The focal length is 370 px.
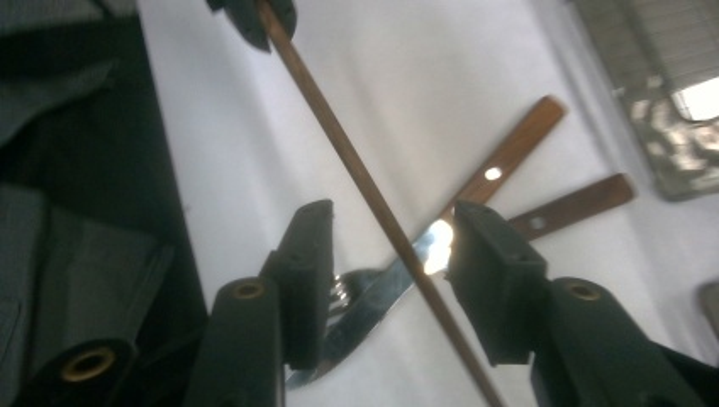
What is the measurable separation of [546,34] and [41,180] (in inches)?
12.84

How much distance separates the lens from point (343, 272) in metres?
0.182

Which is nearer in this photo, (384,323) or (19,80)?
(384,323)

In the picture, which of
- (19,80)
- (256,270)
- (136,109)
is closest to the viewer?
(256,270)

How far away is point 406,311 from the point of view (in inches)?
7.14

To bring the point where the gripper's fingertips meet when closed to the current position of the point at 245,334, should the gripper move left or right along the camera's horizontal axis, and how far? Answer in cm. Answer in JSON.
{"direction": "left", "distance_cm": 2.7}

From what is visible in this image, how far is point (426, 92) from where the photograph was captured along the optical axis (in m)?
0.208

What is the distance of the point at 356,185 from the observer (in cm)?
19.1

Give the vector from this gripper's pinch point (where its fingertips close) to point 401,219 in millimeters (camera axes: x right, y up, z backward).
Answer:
(13, -2, -78)

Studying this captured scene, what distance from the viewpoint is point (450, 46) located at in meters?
0.216

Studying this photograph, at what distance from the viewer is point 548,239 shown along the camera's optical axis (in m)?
0.196

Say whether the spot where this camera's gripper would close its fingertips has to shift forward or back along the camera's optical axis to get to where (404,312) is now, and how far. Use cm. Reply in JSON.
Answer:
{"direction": "forward", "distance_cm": 6.9}

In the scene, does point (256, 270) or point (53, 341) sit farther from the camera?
point (53, 341)

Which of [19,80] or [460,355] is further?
[19,80]

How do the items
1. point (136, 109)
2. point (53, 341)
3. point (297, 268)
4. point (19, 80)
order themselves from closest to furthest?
point (297, 268), point (53, 341), point (136, 109), point (19, 80)

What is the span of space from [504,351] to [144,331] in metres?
0.219

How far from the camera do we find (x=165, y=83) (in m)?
0.195

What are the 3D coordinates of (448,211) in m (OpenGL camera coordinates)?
(0.045, -0.004, -0.185)

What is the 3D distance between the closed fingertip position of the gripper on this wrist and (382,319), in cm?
8.4

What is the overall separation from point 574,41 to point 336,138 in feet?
0.527

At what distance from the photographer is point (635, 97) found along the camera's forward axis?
0.667 feet

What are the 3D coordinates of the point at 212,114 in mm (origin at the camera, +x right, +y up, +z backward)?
(-77, 47, -194)

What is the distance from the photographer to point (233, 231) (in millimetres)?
181

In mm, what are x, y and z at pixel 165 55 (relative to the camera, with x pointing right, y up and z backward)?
(-105, 80, -198)

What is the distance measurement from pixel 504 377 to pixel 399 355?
0.053m

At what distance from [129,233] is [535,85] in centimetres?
26.6

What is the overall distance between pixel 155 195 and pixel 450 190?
0.191m
